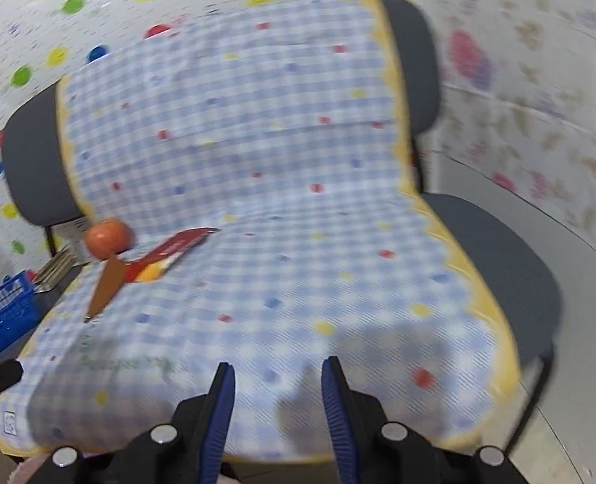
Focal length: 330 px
[INFO] the point at column 379, row 224 depth (from camera): 439 millimetres
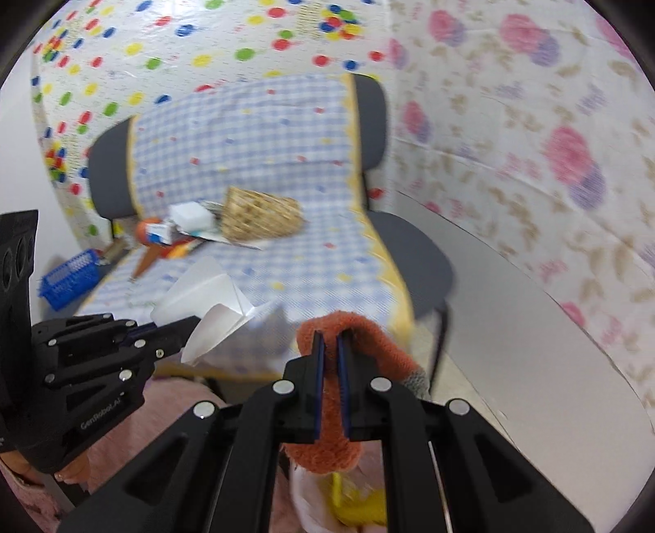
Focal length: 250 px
[INFO] the point at column 451, row 380 depth (from camera): 673 millimetres
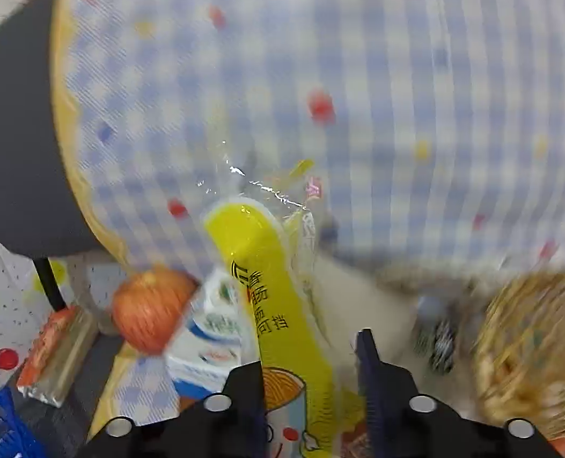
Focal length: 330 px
[INFO] the point at column 72, row 281 depth (from camera): 375 millimetres
